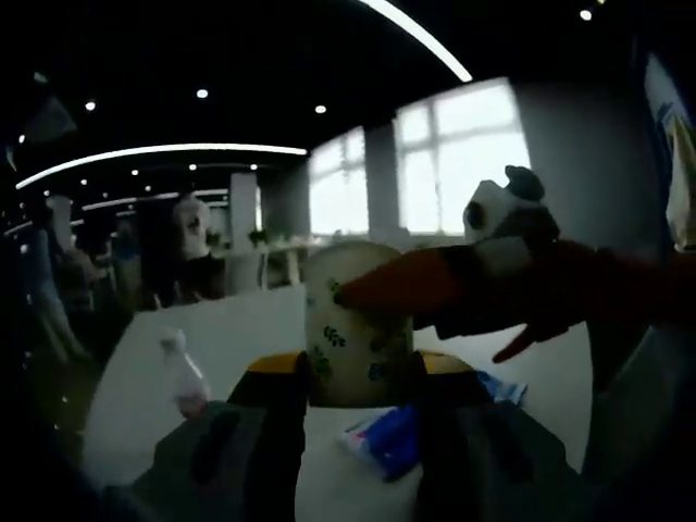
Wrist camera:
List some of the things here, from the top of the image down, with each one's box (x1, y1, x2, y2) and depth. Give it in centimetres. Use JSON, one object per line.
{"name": "clear plastic bottle", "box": [160, 330, 210, 419], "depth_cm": 17.4}
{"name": "blue plastic packet", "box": [476, 371, 527, 405], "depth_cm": 27.4}
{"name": "blue plastic packet", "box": [340, 406, 420, 482], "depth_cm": 20.1}

